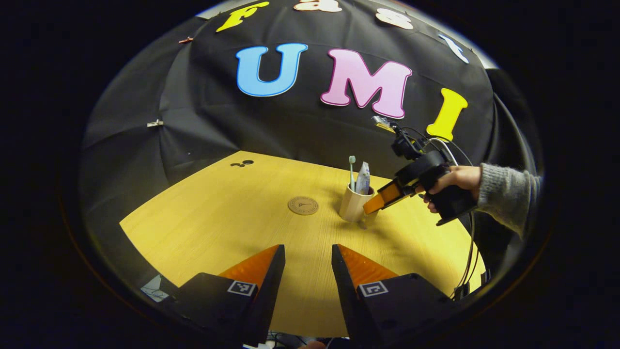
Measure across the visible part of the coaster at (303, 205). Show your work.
Physical size ≈ 8.9 cm
Opposite edges: (287, 206), (317, 206)
Size in the image = 317 - 287 = 30 px
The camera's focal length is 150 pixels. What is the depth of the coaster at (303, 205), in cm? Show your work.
Distance from the camera = focal length × physical size / size in the image = 150 × 8.9 / 30 = 44.5 cm
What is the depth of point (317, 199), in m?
0.49
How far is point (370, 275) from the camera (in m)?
0.09
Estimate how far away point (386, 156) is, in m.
0.64
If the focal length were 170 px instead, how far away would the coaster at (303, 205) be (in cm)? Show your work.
Distance from the camera = focal length × physical size / size in the image = 170 × 8.9 / 30 = 50.4 cm
